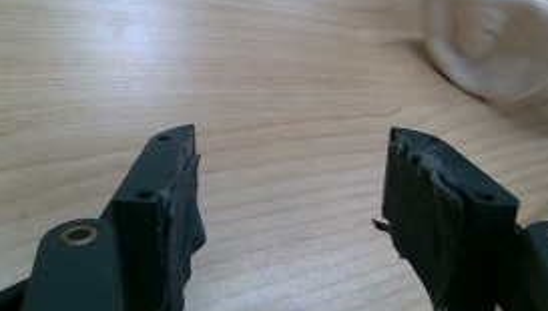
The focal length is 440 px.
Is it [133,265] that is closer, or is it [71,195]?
[133,265]

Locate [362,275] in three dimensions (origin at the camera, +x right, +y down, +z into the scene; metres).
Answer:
(0.028, 0.038, 0.140)

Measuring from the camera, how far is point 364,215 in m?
0.157

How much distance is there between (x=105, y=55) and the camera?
16.3cm

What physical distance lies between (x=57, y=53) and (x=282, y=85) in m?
0.090

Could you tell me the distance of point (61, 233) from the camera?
68 millimetres

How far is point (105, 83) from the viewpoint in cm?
15.3

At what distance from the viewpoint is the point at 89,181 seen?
12.6 centimetres

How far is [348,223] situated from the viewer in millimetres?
152

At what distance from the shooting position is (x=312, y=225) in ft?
0.478

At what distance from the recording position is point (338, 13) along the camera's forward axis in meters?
0.253

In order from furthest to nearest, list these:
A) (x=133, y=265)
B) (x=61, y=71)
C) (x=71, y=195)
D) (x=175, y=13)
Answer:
(x=175, y=13) > (x=61, y=71) > (x=71, y=195) > (x=133, y=265)

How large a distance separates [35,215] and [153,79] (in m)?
0.070

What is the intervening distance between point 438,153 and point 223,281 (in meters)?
0.068

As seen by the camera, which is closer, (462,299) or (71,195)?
(462,299)

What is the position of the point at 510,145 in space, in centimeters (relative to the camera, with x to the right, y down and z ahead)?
(11.8, -0.5, 22.4)

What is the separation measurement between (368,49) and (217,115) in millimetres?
111

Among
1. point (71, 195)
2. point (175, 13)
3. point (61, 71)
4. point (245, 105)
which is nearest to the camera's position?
point (71, 195)

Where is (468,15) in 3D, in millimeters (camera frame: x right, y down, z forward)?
(100, -73, 230)

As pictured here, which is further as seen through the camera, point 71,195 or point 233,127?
point 233,127

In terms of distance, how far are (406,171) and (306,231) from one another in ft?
0.191

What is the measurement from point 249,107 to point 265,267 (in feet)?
0.226

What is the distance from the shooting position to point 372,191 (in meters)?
0.166
